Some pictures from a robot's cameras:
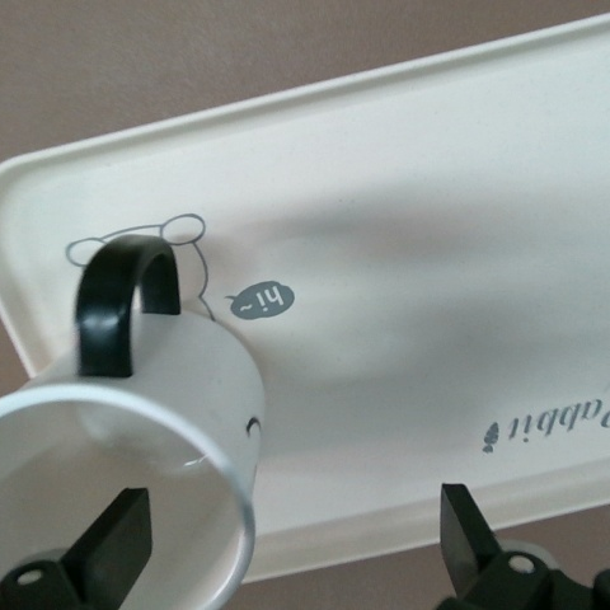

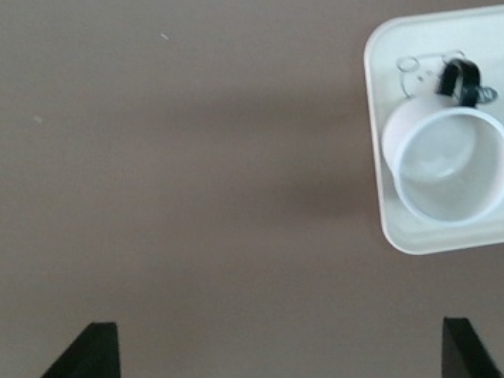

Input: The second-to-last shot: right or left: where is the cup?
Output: left
